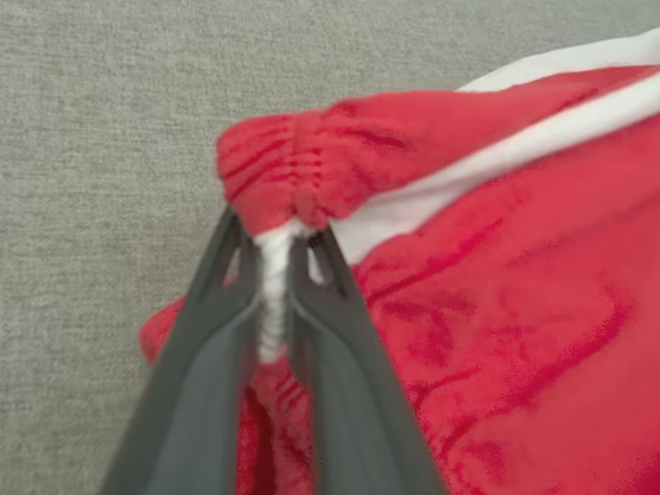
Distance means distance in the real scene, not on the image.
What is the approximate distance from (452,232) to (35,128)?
0.357 ft

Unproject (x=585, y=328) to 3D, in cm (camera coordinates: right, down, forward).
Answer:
(6.8, 2.1, 16.8)

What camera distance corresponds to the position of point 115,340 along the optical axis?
0.398 feet

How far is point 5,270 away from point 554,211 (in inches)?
5.51

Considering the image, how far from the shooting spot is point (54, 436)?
10.9cm

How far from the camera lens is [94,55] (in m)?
0.152

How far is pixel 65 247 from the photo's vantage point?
0.125m

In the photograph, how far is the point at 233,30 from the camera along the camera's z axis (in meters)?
0.179

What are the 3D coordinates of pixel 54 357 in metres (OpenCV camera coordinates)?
(-0.056, 0.023, 0.115)

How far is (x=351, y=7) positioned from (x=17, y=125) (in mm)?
129

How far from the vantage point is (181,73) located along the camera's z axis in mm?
162

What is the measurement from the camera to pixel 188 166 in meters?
0.147

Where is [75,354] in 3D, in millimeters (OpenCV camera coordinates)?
(-52, 22, 117)

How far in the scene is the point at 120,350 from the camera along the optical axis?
0.121m

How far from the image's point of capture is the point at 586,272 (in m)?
0.174

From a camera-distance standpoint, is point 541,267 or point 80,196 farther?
point 541,267

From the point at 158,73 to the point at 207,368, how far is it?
4.51 inches

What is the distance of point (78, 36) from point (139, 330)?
90 mm

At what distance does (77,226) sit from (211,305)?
0.067 metres

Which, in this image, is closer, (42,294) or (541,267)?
(42,294)
